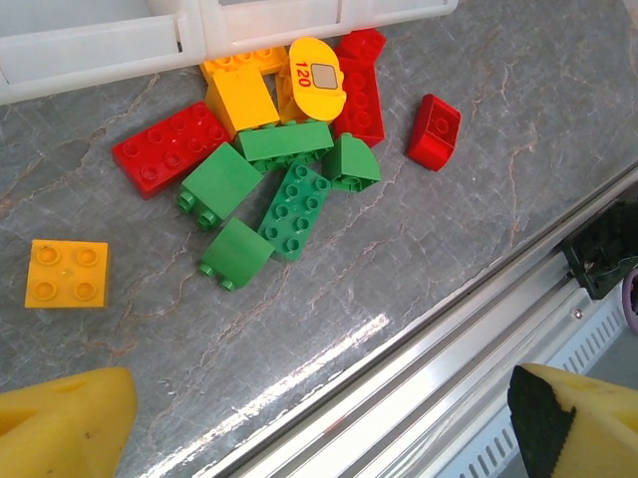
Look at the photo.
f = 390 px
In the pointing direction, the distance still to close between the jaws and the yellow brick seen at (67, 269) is 8.8 cm.
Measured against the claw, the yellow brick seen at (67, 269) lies left.
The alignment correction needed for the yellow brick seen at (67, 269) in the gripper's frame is 11.9 cm to the left and 2.0 cm down.
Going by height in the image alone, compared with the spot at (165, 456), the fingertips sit higher.
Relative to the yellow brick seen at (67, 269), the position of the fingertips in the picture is lower.
